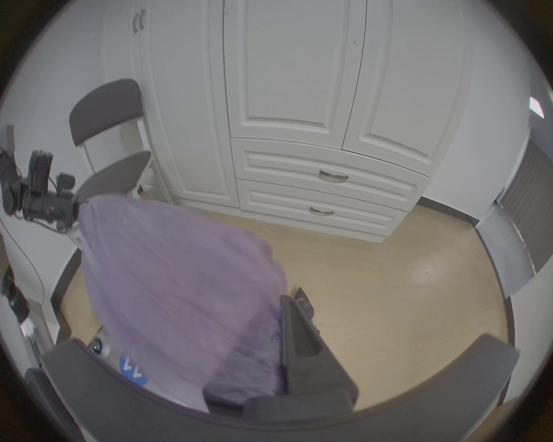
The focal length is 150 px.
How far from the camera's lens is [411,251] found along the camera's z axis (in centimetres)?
70.6

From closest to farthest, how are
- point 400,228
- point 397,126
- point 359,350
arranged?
point 397,126, point 359,350, point 400,228

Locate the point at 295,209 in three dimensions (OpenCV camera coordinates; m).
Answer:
(0.092, -0.058, 0.692)

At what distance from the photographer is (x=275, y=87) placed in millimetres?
353

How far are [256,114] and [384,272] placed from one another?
87.4cm

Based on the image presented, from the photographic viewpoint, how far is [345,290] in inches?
22.53

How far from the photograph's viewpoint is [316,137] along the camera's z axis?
0.442 metres

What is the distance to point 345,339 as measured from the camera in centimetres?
43.5

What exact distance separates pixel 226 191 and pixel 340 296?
2.295 ft

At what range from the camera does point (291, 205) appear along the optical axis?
67.5cm

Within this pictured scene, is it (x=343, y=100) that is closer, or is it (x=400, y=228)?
(x=343, y=100)

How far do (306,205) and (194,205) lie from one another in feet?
2.189

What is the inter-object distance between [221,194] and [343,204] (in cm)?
58.5

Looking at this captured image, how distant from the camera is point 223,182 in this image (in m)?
0.663

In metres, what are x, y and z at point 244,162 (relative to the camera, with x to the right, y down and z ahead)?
(-0.128, -0.236, 0.567)

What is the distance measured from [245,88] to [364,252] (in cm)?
86.7

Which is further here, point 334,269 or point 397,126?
point 334,269

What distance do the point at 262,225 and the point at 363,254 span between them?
21.90 inches

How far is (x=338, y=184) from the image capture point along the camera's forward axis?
54.5 centimetres

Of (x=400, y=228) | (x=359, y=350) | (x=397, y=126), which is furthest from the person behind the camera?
(x=400, y=228)

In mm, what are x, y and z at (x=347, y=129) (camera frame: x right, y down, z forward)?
(223, -290, 397)

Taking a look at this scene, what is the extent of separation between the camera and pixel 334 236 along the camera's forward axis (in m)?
0.766

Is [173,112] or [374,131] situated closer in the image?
[374,131]
